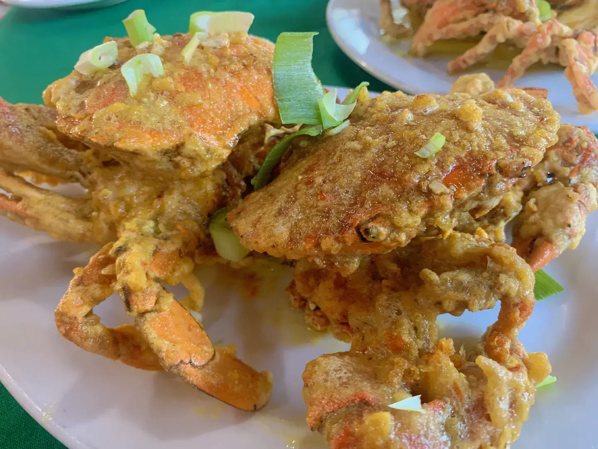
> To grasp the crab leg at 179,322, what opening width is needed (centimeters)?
1.9
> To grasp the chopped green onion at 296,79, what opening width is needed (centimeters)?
1.7
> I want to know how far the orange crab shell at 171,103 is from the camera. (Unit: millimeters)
206
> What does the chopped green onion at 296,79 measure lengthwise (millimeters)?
37
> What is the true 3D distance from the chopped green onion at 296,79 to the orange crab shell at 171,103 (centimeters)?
5.3
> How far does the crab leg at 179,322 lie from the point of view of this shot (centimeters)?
20.5
